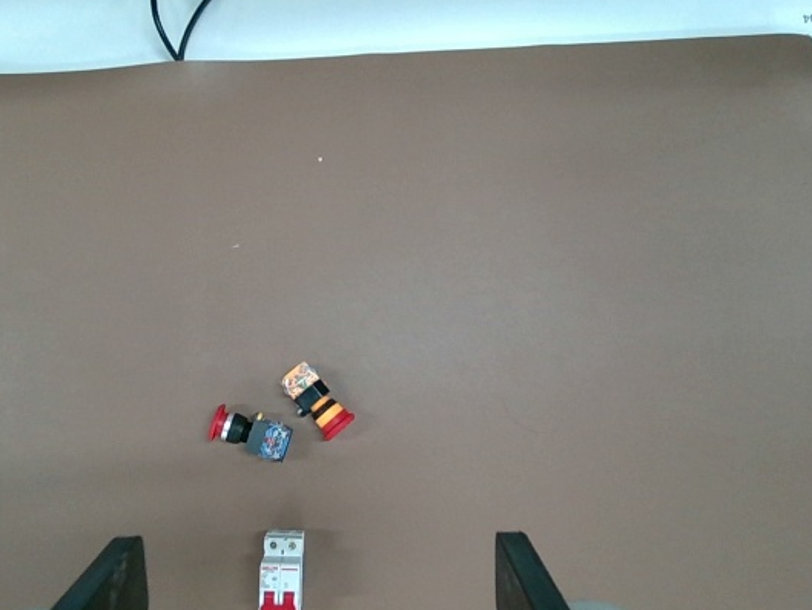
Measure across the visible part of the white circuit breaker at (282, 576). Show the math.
Real size ≈ 3.7 cm
Edges: (259, 575), (301, 577)
Size in the image = √((301 − 259)² + (577 − 575)²) = 42 px
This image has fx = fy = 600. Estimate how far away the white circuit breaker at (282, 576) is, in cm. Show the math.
Distance = focal length × real size ÷ size in the image = 600 × 3.7 ÷ 42 = 52.9 cm
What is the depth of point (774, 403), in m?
0.622
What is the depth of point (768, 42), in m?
0.660
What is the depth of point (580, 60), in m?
0.651
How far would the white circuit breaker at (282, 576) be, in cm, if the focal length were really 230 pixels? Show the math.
Distance = focal length × real size ÷ size in the image = 230 × 3.7 ÷ 42 = 20.3 cm
